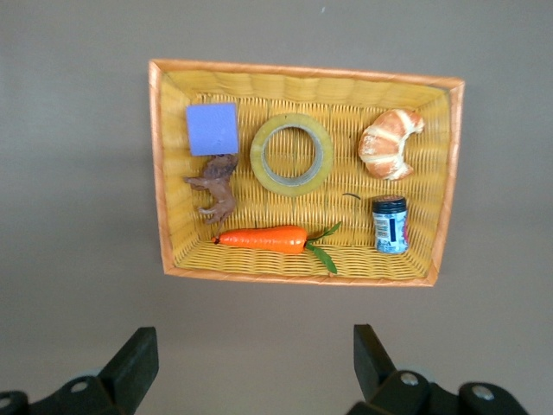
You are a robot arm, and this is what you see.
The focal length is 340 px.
If the tape were shoved straight away from the croissant, which way would it slide in the camera's view, left or right?
Options: right | left
left
If x-coordinates increased from the right edge toward the left edge, would the croissant have a lower x-coordinate than the toy carrot?
Options: no | yes
yes
If paint floods the photo upward from the bottom, does the tape stay clear of it longer than the purple cube seen at (210, 121)?
Options: yes | no
no
